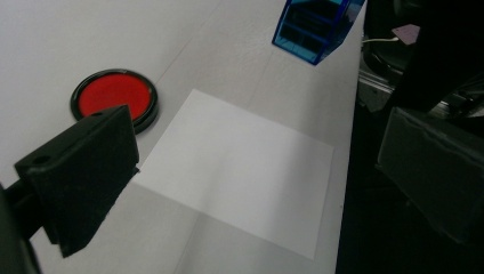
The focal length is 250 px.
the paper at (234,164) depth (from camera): 0.212m
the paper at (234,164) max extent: 0.149m
